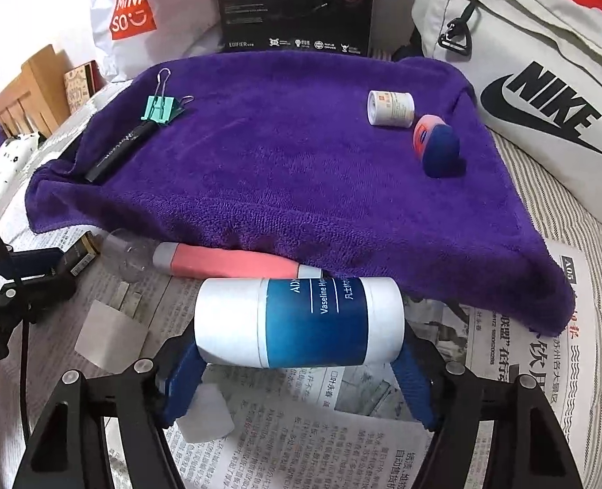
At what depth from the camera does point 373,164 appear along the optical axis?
17.3 centimetres

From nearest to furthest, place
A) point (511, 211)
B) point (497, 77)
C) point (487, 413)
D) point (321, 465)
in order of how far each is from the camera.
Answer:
point (487, 413)
point (321, 465)
point (511, 211)
point (497, 77)

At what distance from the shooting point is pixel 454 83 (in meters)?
0.186

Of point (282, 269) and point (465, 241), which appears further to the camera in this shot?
point (282, 269)

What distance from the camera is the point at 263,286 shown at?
0.097 m

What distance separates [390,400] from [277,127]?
0.196m

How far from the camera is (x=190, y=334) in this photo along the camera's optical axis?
92 millimetres

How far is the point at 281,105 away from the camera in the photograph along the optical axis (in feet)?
0.713

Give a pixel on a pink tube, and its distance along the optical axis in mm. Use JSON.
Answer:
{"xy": [228, 262], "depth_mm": 128}

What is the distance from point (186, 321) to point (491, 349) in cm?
15.7

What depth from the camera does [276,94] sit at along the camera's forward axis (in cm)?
22.9

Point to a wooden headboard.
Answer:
(25,99)

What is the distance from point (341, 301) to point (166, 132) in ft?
0.693

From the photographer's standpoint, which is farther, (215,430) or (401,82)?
(401,82)

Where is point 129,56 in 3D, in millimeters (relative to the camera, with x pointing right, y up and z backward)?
(-254, 277, -272)

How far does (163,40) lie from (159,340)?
0.380 meters

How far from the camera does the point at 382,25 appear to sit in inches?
11.88

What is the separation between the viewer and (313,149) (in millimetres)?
182

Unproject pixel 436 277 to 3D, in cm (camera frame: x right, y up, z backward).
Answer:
(6.0, -1.5, -11.0)

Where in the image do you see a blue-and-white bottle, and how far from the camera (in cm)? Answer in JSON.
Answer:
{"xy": [301, 323], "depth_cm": 8.9}
